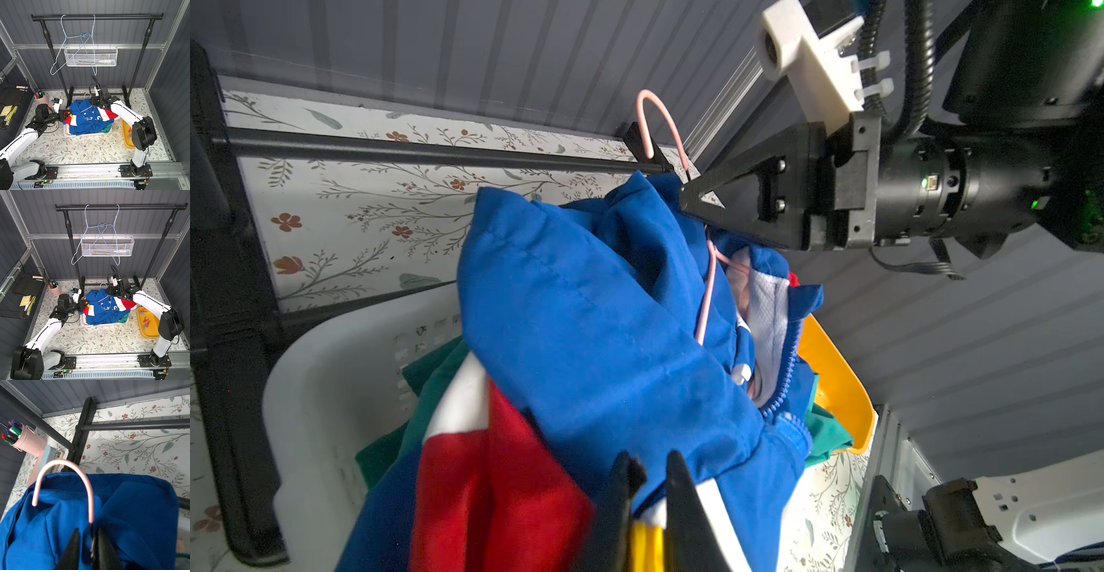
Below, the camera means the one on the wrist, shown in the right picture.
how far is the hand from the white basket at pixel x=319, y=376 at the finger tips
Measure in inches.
Straight-line range from the fingertips to the white basket at pixel x=319, y=376: 6.2 in.
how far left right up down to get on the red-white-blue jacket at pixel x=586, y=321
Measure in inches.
Getting the TCP in line with the red-white-blue jacket at pixel x=586, y=321 takes 0.9 in to the left and 0.9 in up.
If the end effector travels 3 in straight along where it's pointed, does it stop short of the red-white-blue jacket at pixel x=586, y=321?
no
